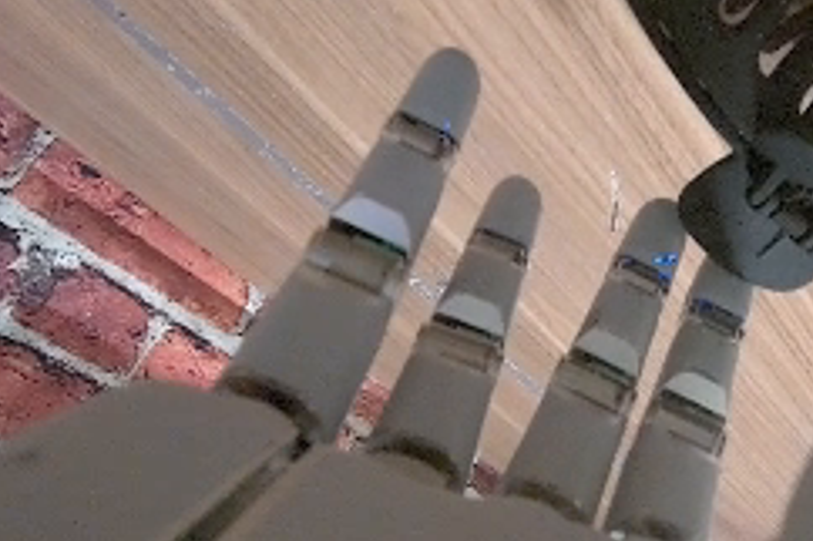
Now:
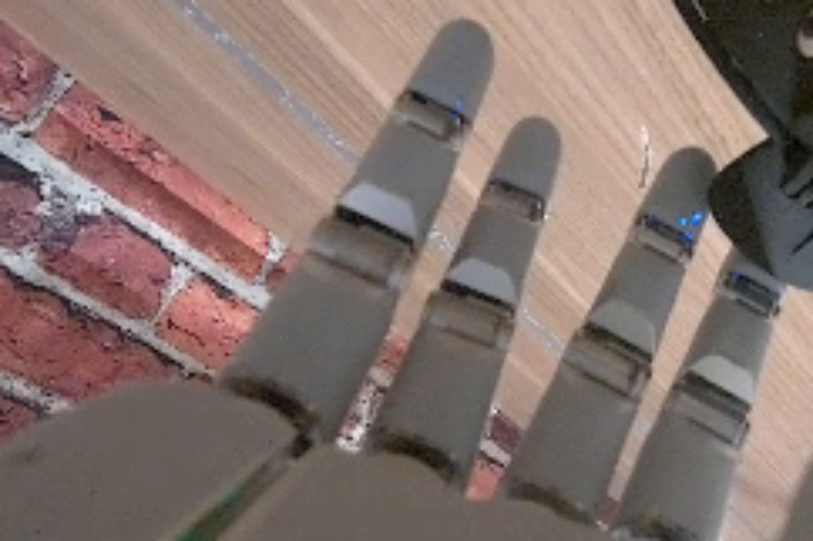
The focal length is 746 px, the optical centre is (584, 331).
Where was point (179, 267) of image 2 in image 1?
[156, 319]
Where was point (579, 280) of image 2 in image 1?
[555, 322]
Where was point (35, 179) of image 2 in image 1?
[13, 235]
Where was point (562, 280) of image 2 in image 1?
[540, 324]
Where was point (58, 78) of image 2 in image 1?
[39, 135]
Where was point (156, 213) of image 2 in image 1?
[134, 266]
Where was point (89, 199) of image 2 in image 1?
[67, 254]
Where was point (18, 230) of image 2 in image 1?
out of view
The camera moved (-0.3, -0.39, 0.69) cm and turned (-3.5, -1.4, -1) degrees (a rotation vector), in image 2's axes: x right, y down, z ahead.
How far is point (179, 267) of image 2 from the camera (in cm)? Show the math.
Match in image 1: (156, 319)
Lens distortion: small
Corrected for the turn = (156, 319) rotated by (3.5, 1.4, 1) degrees = (179, 267)
Parallax in x = 179 - 179 = 0 px, too small to triangulate
Estimated depth ≈ 60.3 cm
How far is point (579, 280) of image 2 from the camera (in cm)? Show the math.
Match in image 1: (555, 322)
Lens distortion: small
Corrected for the turn = (555, 322) rotated by (3.5, 1.4, 1) degrees = (574, 276)
Parallax in x = 574 - 579 = -5 px, too small to triangulate
Estimated depth ≈ 39.1 cm
